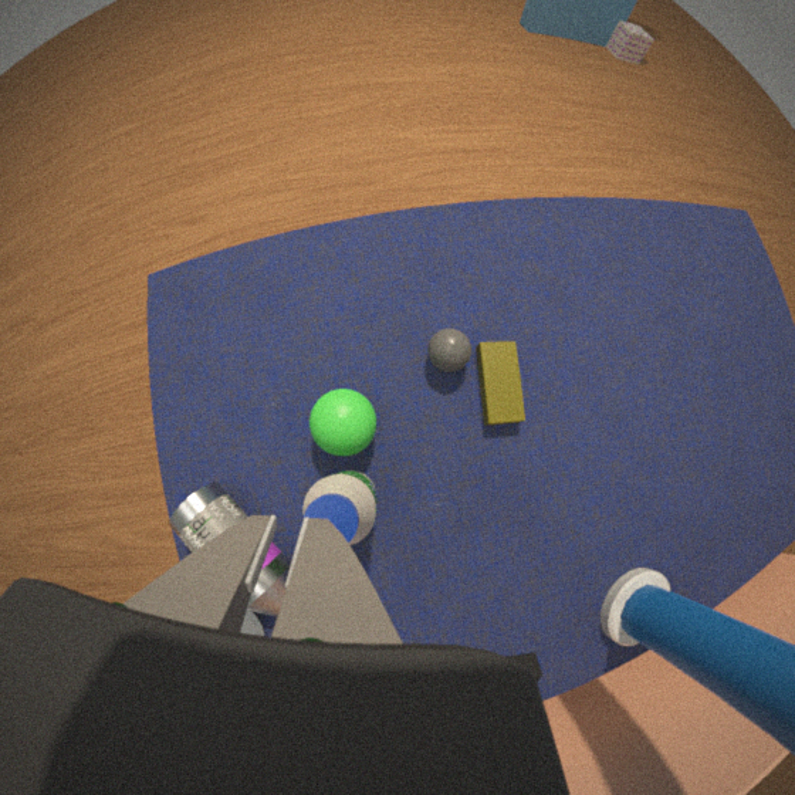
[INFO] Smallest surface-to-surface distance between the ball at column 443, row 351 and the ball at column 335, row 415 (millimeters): 67
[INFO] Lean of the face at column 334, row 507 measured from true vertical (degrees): 90
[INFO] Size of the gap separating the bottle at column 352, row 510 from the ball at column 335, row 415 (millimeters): 13
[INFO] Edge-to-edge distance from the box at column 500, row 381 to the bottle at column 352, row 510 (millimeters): 116
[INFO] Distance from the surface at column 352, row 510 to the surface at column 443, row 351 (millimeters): 174
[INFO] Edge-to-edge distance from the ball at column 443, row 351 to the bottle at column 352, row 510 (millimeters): 116
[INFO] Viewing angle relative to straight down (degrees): 9
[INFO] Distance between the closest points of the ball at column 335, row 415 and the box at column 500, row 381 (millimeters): 101
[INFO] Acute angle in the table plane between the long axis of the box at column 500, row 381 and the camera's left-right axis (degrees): 86
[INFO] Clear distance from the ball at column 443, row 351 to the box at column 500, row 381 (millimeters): 10
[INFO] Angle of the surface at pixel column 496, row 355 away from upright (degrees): 90
